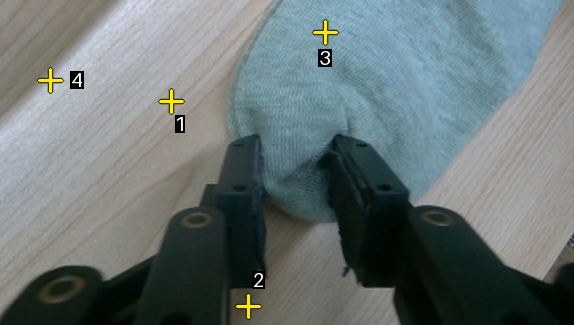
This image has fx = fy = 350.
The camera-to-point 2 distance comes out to 10.9 centimetres.
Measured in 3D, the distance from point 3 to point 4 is 8.1 centimetres.
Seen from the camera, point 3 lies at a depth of 10.2 centimetres.
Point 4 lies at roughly 9.9 centimetres from the camera.
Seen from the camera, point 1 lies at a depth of 10.6 centimetres.
